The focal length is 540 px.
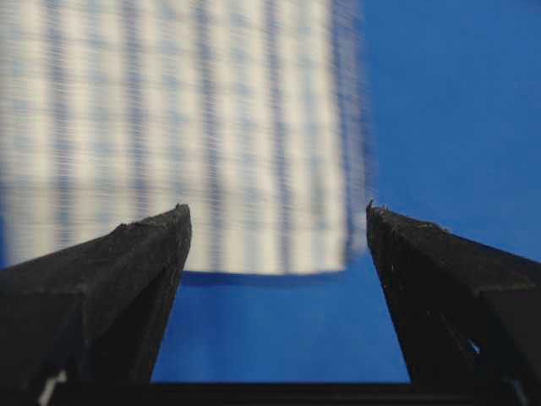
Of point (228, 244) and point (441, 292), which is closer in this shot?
point (441, 292)

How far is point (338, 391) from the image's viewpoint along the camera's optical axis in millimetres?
69

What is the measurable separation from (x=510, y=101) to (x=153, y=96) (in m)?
0.158

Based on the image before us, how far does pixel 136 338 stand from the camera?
0.120 m

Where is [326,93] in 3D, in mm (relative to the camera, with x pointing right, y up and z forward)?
(27, 43, 220)

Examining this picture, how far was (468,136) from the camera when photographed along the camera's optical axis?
0.237m

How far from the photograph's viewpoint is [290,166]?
215 mm

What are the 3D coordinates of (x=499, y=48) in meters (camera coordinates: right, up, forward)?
(0.107, 0.068, 0.240)

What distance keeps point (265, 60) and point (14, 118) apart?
0.096 m

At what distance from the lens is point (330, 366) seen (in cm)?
22.1

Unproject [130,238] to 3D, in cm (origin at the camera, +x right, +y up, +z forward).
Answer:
(-2.7, -0.8, 11.2)

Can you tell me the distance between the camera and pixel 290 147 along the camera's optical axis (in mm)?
215

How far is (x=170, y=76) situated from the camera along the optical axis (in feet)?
0.662

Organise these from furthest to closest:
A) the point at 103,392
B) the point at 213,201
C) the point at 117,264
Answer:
the point at 213,201, the point at 117,264, the point at 103,392

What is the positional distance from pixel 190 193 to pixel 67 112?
2.10 inches

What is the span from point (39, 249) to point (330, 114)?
12.4 cm

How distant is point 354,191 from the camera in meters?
0.223

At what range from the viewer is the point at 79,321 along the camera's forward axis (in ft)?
0.256

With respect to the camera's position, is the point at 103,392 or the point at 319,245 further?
the point at 319,245

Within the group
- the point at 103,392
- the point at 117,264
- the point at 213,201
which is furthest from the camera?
the point at 213,201

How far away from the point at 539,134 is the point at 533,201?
0.031m

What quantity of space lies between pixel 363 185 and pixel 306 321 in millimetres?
61

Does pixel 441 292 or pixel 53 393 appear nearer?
pixel 53 393
